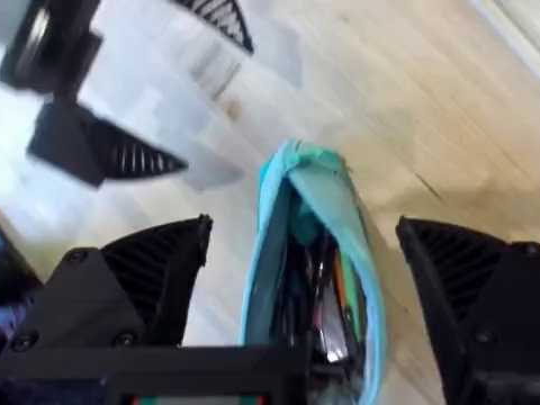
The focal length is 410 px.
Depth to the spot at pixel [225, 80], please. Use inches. 16.8 in
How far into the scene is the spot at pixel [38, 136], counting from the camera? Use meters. 0.290 m
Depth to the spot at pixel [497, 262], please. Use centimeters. 13.6 cm
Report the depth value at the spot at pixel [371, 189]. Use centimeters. 37.9 cm
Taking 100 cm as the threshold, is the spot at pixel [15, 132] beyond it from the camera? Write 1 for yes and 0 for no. 0
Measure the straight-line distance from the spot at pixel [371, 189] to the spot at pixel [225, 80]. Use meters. 0.187 m
